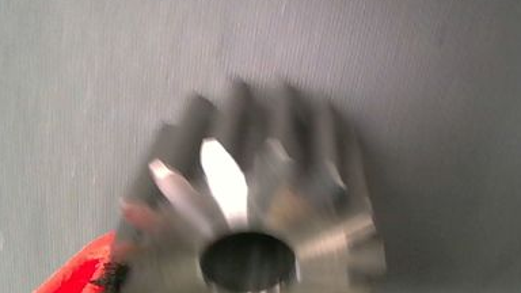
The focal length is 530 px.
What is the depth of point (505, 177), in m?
0.105
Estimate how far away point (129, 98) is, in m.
0.094
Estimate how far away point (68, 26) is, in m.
0.088
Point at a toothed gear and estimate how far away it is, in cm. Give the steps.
Location: (250, 240)
Opposite edges: (114, 250), (366, 189)
Apparent size = √((366 - 114)² + (250 - 189)²) = 259 px
Real size ≈ 4.0 cm
Distance from the camera = focal length · real size / apparent size = 530 · 4.0 / 259 = 8.2 cm
